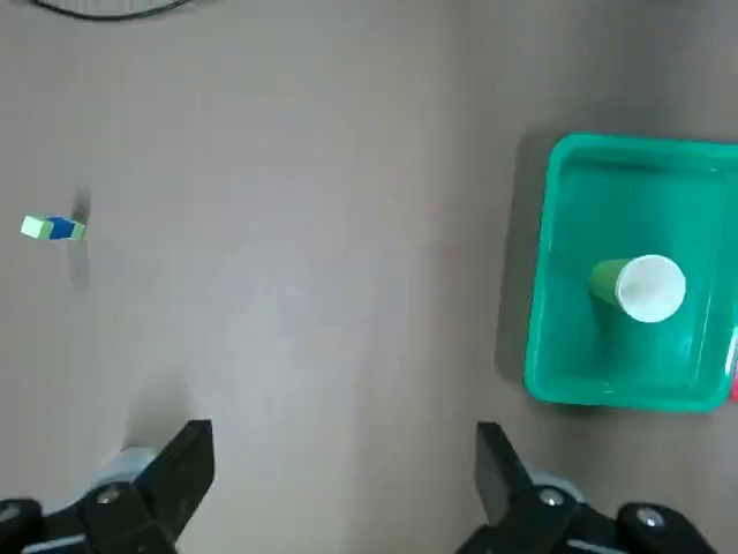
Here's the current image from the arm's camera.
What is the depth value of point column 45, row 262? 59cm
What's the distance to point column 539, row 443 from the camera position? 60cm
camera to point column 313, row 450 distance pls 61cm
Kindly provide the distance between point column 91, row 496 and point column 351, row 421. 53cm
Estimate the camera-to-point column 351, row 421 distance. 60cm
